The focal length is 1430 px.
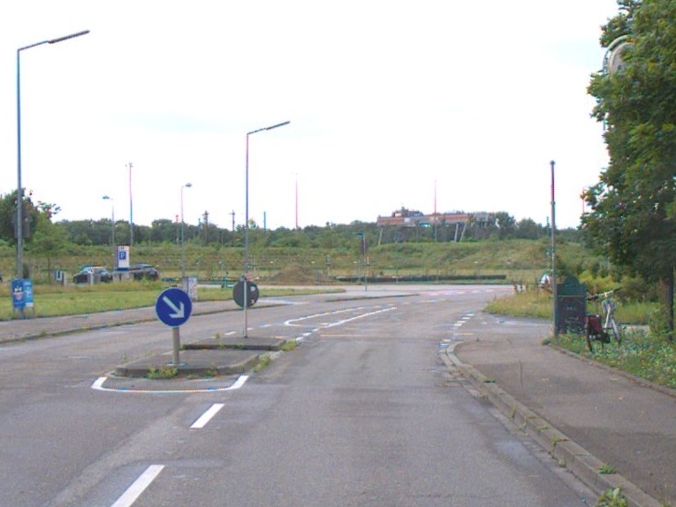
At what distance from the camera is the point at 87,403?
706 inches

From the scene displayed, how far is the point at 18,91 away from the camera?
46135mm

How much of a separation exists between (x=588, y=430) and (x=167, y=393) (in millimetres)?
7618

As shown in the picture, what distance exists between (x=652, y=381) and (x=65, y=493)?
10086mm

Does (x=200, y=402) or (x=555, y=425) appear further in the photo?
(x=200, y=402)

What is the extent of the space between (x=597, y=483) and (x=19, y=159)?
37745 millimetres

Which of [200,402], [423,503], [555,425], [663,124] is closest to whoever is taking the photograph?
[423,503]

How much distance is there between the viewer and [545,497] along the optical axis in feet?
33.2

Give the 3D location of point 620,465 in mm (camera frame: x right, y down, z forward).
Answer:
(2130, 1531, 10717)

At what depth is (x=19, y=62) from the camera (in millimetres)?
46133

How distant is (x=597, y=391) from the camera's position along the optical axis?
17680 mm

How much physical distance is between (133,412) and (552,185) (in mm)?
13959

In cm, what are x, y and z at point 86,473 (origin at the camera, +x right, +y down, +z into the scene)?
(-199, 166, 1126)

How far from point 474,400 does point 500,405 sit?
1078 mm

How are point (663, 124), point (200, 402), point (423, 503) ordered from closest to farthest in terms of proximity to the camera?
point (423, 503) < point (663, 124) < point (200, 402)

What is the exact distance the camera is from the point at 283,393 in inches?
768

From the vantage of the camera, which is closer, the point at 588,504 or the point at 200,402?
the point at 588,504

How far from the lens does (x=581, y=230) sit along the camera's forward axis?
2422 cm

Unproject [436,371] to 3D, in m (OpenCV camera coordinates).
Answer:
(1.70, 1.93, 24.40)

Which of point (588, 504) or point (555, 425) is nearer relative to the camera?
point (588, 504)

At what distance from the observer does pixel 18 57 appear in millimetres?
46161

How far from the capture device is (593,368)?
856 inches

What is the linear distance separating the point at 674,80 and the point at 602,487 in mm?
5674
